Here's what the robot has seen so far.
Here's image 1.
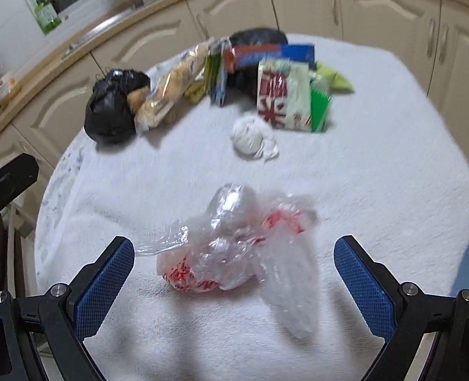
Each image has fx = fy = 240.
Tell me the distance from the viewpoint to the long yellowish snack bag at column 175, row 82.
about 269 mm
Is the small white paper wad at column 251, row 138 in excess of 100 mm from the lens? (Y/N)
Y
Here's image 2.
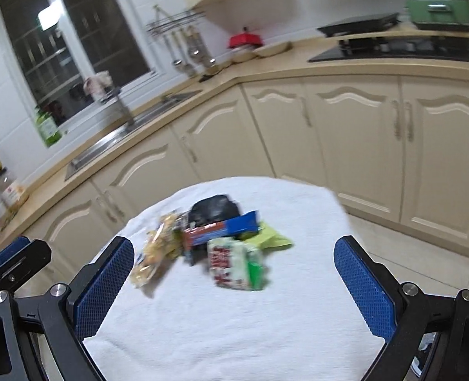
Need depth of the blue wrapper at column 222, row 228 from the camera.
about 335 mm
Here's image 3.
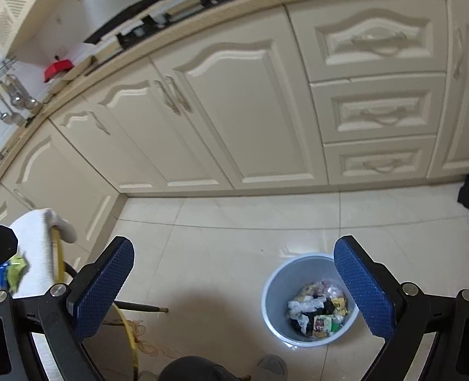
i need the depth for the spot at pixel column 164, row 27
about 562 mm
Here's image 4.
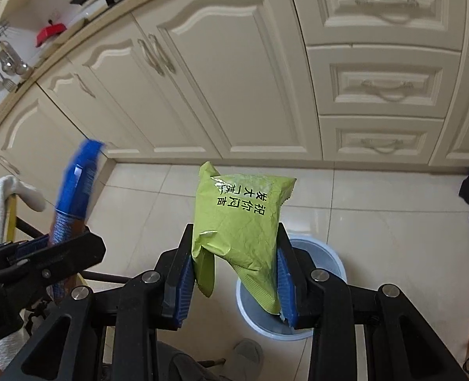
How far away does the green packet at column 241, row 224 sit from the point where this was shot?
about 103 mm
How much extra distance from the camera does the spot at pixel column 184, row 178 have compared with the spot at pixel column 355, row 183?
about 304 mm
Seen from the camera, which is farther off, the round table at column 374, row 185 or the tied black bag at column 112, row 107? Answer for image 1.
the tied black bag
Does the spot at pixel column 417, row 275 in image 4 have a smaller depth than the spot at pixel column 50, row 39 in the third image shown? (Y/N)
Y
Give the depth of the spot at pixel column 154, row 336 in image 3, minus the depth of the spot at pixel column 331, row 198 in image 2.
504 mm
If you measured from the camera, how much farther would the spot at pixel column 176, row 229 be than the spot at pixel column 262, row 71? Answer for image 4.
about 432 mm
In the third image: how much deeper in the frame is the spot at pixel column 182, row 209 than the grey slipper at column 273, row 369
about 598 mm
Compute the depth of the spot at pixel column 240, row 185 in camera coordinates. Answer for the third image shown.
about 1042 mm
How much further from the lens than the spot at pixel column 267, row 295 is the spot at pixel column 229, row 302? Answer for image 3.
about 263 mm
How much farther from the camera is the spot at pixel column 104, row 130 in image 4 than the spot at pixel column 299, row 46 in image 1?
829 mm
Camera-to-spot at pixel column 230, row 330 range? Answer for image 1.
about 148 mm
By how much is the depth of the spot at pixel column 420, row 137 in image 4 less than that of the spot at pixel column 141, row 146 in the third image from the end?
391 mm
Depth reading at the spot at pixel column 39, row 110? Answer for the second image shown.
about 1083 mm
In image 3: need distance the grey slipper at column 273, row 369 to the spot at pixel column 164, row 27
about 1120 mm
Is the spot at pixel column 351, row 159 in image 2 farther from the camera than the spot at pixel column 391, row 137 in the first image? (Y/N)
Y
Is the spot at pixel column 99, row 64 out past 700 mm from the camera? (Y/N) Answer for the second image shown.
Y
